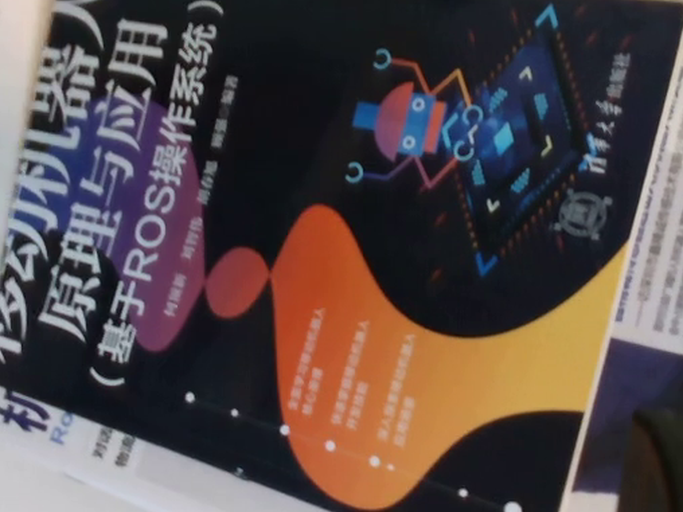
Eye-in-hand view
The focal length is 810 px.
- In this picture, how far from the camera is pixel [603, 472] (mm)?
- 242 millimeters
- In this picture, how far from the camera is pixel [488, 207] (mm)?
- 249 millimeters
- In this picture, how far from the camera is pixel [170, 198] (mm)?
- 295 millimeters
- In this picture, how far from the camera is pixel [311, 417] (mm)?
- 263 millimeters
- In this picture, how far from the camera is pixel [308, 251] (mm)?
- 271 millimeters
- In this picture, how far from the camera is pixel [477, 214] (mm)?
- 251 millimeters
